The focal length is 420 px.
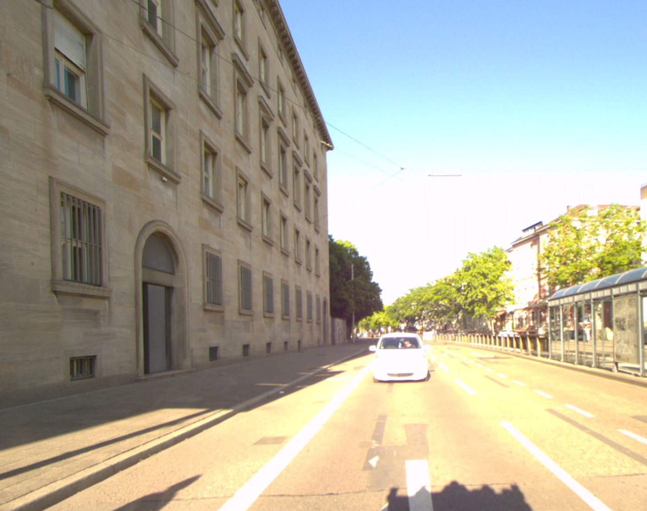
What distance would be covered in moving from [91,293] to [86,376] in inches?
77.6

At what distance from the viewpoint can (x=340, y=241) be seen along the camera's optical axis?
62650 mm

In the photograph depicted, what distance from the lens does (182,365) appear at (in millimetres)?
14812

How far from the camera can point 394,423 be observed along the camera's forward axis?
7112 mm

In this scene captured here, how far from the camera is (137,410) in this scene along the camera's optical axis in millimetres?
9102

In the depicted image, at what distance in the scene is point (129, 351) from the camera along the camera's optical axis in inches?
483

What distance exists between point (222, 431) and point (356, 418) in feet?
7.99

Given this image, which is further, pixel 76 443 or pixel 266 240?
pixel 266 240

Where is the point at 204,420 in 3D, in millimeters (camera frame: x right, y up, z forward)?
(-2190, -3113, 8050)

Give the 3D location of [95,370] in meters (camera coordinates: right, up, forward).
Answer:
(-5.34, -2.85, 10.99)

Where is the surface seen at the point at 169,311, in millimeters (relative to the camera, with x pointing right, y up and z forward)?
(-4935, -1967, 15131)

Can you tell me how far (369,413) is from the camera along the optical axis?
319 inches

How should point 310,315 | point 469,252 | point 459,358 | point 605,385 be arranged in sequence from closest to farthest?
point 605,385 < point 459,358 < point 310,315 < point 469,252

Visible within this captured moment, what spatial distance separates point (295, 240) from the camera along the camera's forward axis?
30.1 metres

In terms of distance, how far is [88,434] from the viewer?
23.5ft

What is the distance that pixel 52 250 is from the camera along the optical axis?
10.3 m

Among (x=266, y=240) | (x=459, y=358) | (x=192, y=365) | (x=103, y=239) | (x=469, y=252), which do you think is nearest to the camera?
(x=103, y=239)

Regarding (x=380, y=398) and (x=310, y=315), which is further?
(x=310, y=315)

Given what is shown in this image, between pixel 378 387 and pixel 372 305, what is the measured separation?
168ft

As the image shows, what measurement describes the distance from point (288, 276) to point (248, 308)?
748 cm

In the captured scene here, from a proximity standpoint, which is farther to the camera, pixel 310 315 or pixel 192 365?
pixel 310 315

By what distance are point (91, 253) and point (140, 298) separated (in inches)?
76.3

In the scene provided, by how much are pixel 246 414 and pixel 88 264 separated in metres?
5.58
